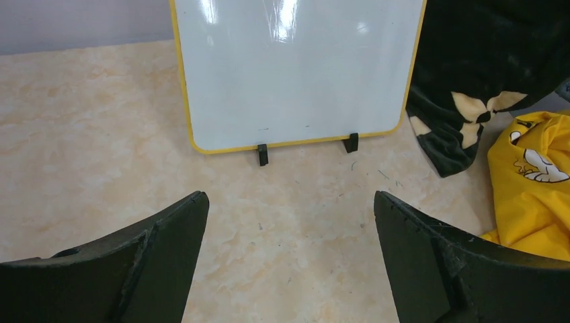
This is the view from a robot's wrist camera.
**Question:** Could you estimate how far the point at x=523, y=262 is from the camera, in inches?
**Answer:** The point at x=523, y=262 appears at a camera distance of 2.8 inches.

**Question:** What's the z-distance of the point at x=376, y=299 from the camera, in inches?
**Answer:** The distance from the camera to the point at x=376, y=299 is 15.5 inches.

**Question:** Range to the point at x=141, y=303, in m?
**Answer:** The estimated depth of the point at x=141, y=303 from the camera is 0.085 metres.

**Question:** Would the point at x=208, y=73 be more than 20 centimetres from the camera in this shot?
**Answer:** Yes.

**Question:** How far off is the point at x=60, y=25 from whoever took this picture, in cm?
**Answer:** The point at x=60, y=25 has a depth from the camera of 46.7 centimetres.

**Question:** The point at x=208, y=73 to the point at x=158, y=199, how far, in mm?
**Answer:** The point at x=208, y=73 and the point at x=158, y=199 are 186 millimetres apart.

